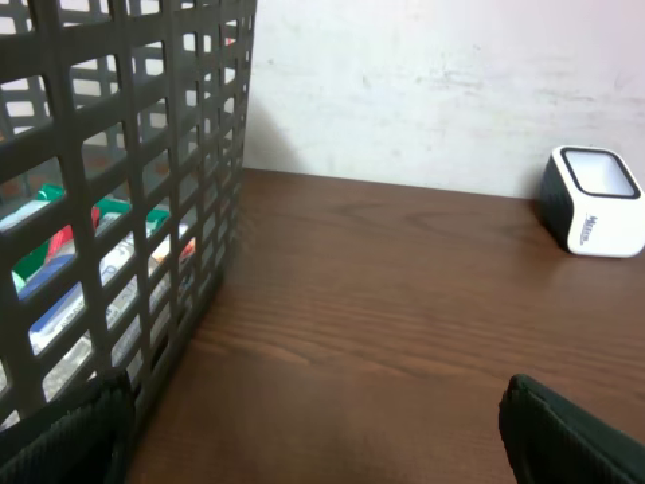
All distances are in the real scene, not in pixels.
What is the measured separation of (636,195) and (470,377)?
0.311 metres

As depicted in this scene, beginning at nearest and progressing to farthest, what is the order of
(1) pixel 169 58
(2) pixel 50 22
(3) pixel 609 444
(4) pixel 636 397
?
(3) pixel 609 444 < (2) pixel 50 22 < (1) pixel 169 58 < (4) pixel 636 397

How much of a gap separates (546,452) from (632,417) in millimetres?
293

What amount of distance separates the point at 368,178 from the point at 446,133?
4.69 inches

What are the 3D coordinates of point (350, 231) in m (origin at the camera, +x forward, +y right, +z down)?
(0.490, 0.031, -0.011)

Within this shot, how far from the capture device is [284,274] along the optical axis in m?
0.414

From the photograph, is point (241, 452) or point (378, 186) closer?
point (241, 452)

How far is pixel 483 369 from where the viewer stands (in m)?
0.328

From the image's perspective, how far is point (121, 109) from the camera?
155 mm

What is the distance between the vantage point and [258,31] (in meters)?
0.533

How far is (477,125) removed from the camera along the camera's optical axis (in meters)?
0.561

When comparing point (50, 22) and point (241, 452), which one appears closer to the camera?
point (50, 22)

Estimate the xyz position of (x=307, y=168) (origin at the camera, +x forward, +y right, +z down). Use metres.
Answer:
(0.618, -0.022, -0.104)

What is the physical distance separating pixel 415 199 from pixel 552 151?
0.560ft

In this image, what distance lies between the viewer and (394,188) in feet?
1.966

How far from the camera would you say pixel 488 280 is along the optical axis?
1.402ft

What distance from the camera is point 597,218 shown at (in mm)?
457

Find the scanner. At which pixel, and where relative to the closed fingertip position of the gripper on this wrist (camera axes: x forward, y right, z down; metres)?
[597, 202], offset (0.361, 0.291, -0.076)

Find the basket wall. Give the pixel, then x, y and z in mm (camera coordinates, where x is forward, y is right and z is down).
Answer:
(144, 148), at (181, -74, -39)
